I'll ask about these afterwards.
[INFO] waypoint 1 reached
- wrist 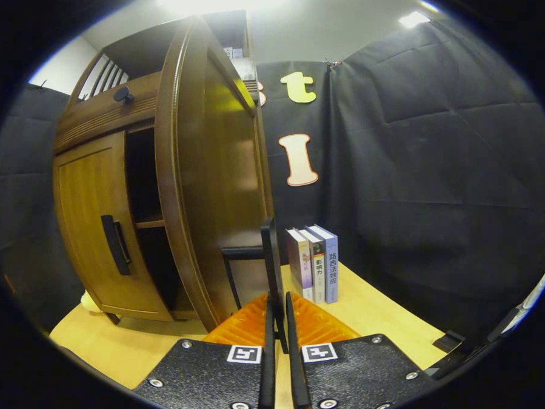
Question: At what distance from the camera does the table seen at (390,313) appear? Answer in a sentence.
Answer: The table seen at (390,313) lies at roughly 35.9 cm from the camera.

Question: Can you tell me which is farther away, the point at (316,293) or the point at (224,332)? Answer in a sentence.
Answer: Of the point at (316,293) and the point at (224,332), the more remote from the camera is the point at (316,293).

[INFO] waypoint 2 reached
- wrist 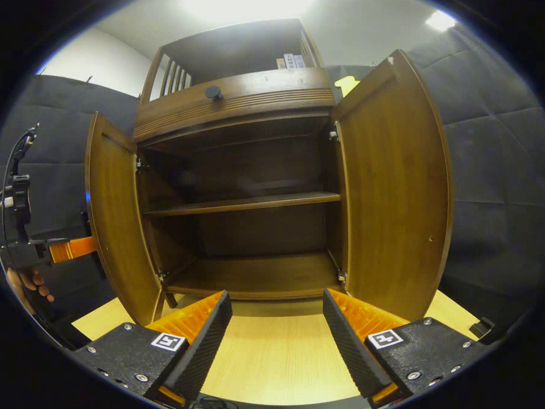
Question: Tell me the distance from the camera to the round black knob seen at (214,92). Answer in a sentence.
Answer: The range from the camera to the round black knob seen at (214,92) is 36.8 cm.

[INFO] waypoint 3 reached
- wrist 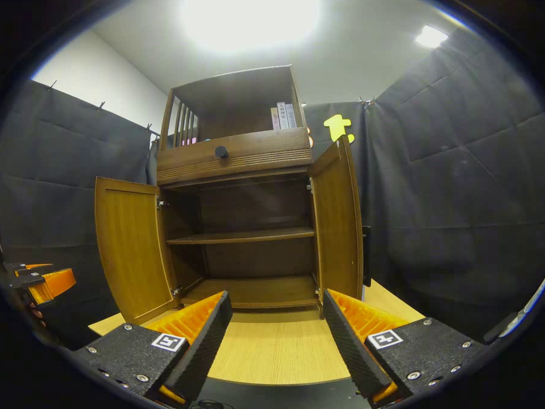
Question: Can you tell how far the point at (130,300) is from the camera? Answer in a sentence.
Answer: The camera sees the point at (130,300) at a depth of 40.8 cm.

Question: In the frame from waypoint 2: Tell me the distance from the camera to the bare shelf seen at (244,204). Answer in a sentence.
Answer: The bare shelf seen at (244,204) sits 41.7 cm from the camera.

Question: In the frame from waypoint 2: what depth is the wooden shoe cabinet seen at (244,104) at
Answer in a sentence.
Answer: The depth of the wooden shoe cabinet seen at (244,104) is 40.1 cm.

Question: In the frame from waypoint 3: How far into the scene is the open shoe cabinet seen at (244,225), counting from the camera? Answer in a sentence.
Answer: The distance from the camera to the open shoe cabinet seen at (244,225) is 95.0 cm.

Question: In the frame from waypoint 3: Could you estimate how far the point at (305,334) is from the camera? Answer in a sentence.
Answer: The point at (305,334) is at a depth of 47.9 cm.

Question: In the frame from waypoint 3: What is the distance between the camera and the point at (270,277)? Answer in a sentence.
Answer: Seen from the camera, the point at (270,277) lies at a depth of 90.5 cm.

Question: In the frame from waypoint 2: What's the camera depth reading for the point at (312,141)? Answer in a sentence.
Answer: Along the camera's viewing axis, the point at (312,141) is 72.9 cm out.

